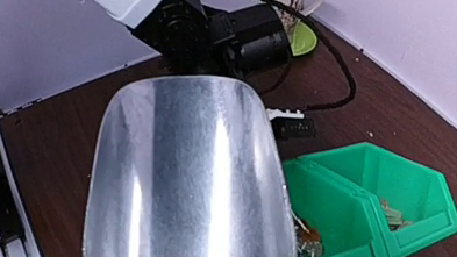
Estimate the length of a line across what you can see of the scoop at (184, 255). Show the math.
Actual size ≈ 5.7 cm
Edges: (84, 255), (295, 255)
Size in pixels = 295 - 84 = 211 px
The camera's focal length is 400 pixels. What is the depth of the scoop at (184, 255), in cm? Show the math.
Depth = focal length · actual size / size in pixels = 400 · 5.7 / 211 = 10.8 cm
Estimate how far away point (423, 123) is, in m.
0.623
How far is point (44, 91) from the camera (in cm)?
72.8
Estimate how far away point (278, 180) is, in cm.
11.6
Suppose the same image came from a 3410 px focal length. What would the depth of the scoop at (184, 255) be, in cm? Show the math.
Depth = focal length · actual size / size in pixels = 3410 · 5.7 / 211 = 92.1 cm
